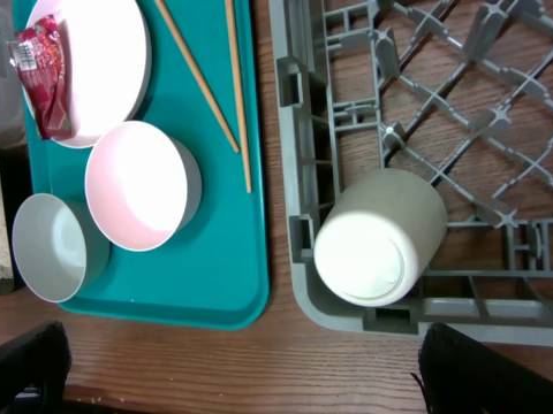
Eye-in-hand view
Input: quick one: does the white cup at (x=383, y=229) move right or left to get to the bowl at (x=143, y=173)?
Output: left
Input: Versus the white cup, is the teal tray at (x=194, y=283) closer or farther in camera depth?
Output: farther
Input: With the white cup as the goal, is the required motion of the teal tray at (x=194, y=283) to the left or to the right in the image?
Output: right
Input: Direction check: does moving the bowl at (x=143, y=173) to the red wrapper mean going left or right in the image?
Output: left
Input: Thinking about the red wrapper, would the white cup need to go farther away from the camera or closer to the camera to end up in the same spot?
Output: farther
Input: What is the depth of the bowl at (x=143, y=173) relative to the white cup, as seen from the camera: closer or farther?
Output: farther
